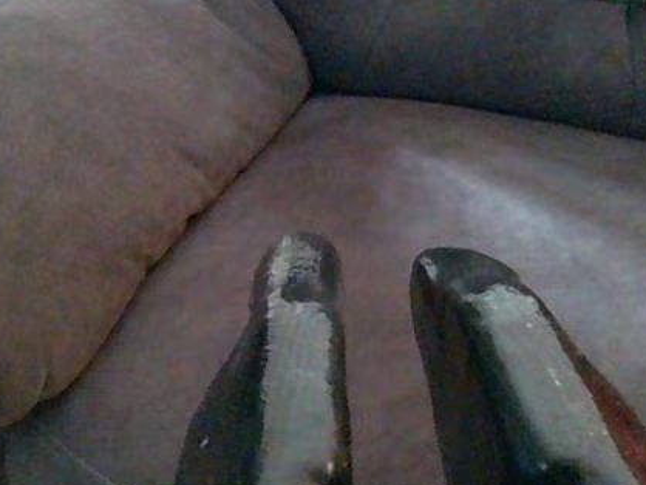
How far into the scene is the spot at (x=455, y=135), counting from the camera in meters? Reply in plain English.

The camera is separated from the spot at (x=455, y=135) by 0.616 metres.

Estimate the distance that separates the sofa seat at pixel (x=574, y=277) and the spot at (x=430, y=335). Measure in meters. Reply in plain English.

The distance from the sofa seat at pixel (x=574, y=277) to the spot at (x=430, y=335) is 0.392 metres.

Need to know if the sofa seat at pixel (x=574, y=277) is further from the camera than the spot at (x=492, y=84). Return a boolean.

false

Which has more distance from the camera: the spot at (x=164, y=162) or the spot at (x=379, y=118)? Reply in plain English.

Of the two, the spot at (x=379, y=118) and the spot at (x=164, y=162), the farther is the spot at (x=379, y=118).

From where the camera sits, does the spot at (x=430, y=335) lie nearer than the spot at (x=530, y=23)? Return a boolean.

true

